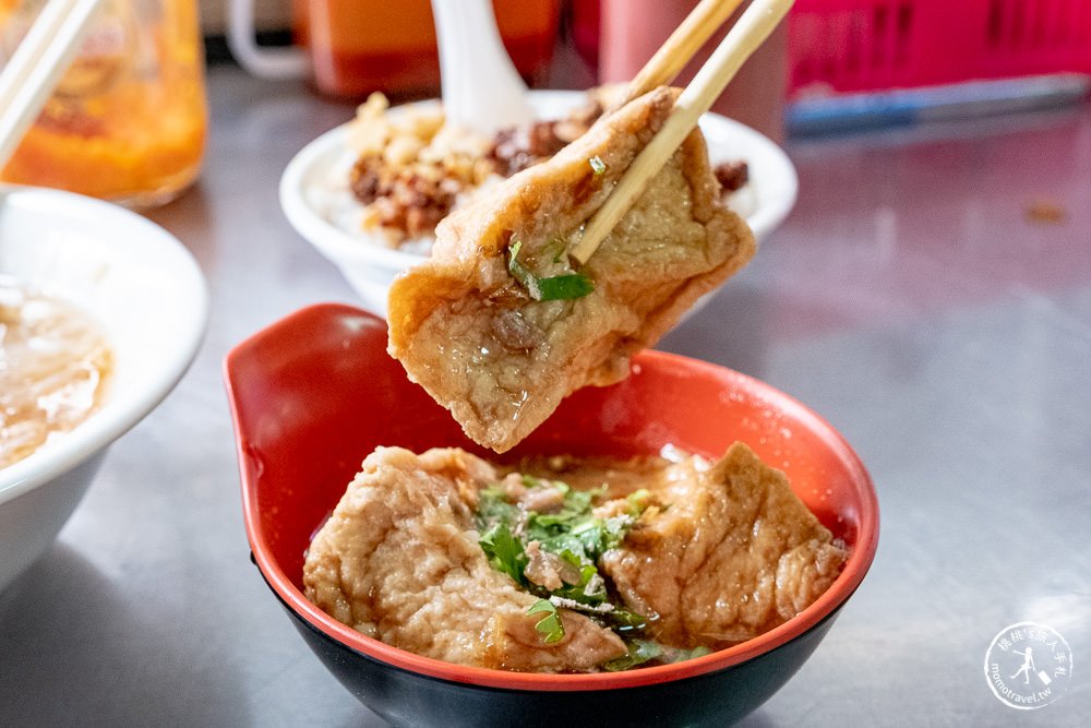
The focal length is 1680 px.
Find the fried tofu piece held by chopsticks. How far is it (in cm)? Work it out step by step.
Location: (539, 297)
Endpoints: (418, 382), (709, 166)
Span in the image = √((709 - 418)² + (382 - 166)²) = 362 px
Actual span ≈ 5.6 cm
Depth = focal length · actual span / span in the image = 1680 · 5.6 / 362 = 26.0 cm
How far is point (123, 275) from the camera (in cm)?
33.4
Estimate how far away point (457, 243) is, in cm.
25.3
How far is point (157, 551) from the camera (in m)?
0.338
